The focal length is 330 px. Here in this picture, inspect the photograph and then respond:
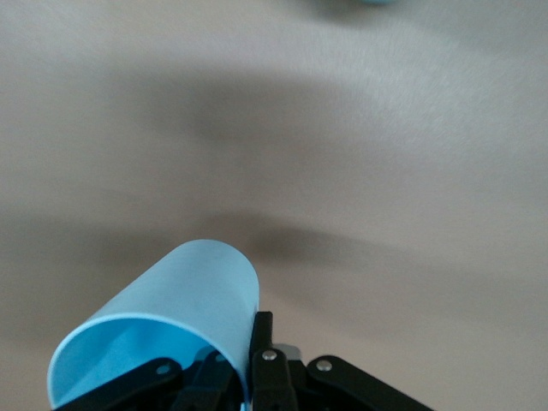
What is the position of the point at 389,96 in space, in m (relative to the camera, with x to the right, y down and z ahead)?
(0.066, -0.064, 0.192)

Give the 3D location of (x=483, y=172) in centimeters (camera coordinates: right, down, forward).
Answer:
(12.6, -2.1, 20.0)

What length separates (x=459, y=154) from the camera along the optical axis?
0.198 m

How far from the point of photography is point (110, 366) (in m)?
0.147

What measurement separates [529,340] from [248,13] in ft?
0.945

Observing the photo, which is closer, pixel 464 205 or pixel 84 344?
pixel 84 344

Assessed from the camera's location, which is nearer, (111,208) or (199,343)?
(199,343)

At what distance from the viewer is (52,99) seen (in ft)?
0.706

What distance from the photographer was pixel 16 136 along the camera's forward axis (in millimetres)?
227

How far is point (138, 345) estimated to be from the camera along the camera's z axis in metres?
0.164

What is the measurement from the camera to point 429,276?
8.93 inches

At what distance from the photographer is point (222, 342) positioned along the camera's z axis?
0.366 ft

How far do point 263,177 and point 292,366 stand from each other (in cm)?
12.5

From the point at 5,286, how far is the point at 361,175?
0.298 metres

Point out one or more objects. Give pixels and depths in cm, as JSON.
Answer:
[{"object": "bright sky-blue plastic cup", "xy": [163, 333], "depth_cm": 17.6}]

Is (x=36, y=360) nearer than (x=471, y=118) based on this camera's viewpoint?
No

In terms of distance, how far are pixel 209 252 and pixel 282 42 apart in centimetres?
12.5

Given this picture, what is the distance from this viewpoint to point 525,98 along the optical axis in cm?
18.4
